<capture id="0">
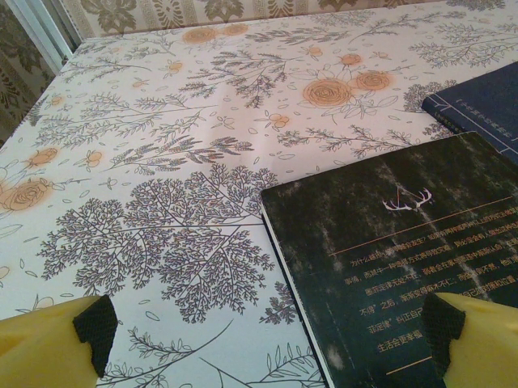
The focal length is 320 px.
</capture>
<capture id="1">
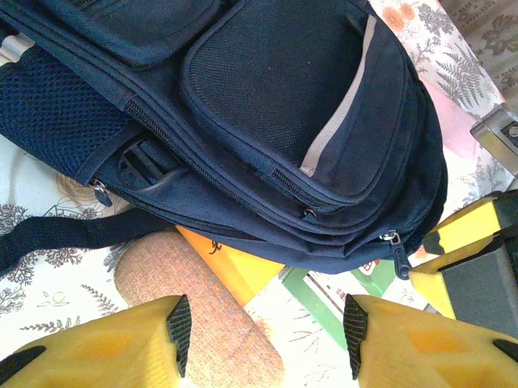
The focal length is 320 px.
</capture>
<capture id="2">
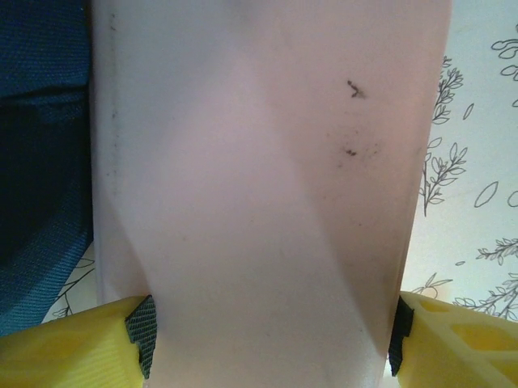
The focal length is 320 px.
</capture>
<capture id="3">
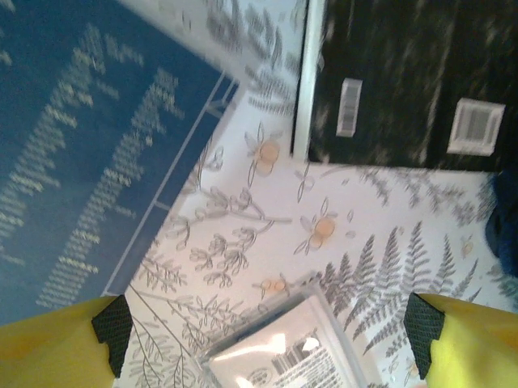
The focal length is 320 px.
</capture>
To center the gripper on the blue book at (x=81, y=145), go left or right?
Hmm, left.
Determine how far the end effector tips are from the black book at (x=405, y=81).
It measures 135 mm.
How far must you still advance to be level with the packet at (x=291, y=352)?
Around 66 mm to go.
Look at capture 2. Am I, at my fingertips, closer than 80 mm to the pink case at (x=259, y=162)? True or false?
True.
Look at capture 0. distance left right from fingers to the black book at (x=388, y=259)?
58 mm right, more or less.
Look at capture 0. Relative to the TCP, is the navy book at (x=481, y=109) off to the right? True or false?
True.
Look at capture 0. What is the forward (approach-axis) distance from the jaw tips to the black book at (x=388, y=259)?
It's 51 mm.
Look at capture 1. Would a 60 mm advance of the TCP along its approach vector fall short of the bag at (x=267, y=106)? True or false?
True.
